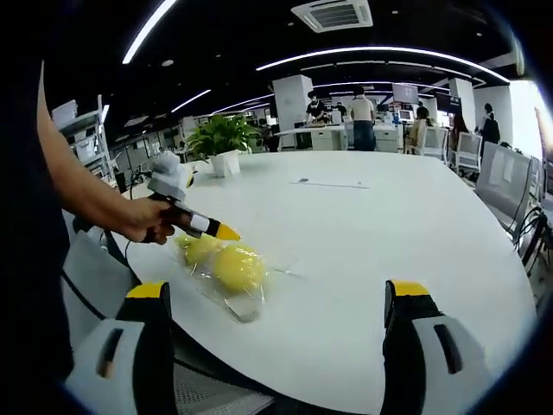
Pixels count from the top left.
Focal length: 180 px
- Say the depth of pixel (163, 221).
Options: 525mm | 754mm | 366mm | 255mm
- 255mm
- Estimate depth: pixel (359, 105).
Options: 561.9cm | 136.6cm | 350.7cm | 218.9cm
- 218.9cm
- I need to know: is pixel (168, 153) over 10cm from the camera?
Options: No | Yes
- Yes
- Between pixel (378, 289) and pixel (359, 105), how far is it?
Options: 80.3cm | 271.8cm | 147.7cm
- 271.8cm
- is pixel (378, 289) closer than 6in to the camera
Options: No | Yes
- No
